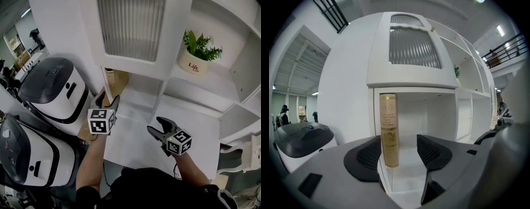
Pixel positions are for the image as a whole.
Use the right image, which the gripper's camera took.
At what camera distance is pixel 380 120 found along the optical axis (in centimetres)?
15.3

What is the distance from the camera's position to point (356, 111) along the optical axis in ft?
1.522

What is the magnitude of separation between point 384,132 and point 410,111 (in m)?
0.294

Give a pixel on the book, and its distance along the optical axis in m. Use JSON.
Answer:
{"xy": [389, 131], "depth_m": 0.150}

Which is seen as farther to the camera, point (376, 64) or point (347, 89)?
point (347, 89)

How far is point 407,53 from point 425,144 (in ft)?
0.773

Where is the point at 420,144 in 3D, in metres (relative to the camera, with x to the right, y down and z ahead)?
(0.031, 0.059, 0.079)

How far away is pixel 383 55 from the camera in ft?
0.496

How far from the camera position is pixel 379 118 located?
15.4cm

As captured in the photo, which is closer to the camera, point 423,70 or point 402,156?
point 423,70

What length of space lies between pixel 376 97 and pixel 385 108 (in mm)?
39

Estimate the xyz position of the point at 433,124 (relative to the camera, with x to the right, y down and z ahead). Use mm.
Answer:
(193, 111, 320)

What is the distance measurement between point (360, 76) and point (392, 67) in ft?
1.585

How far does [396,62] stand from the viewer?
0.158 metres

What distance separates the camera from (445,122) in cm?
22.3

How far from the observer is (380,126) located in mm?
152

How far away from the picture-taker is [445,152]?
3.5 centimetres
